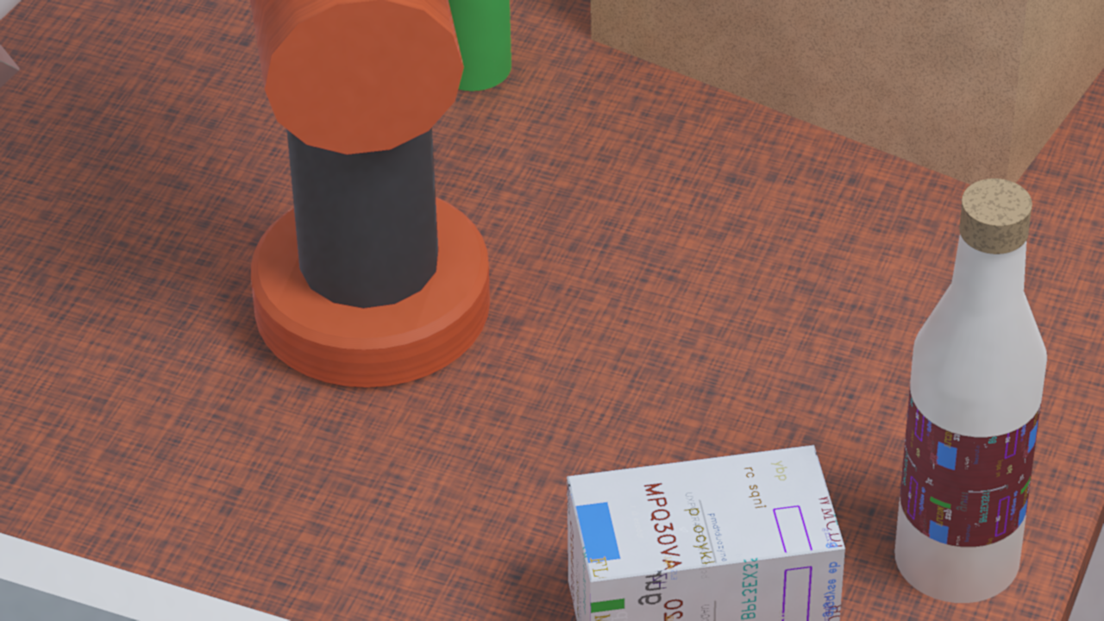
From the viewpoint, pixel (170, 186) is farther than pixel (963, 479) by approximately 1 ft.
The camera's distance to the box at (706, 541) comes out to 5 ft.
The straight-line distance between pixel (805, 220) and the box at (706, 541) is 1 ft.
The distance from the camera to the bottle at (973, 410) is 5 ft.
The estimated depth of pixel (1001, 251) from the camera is 5 ft.
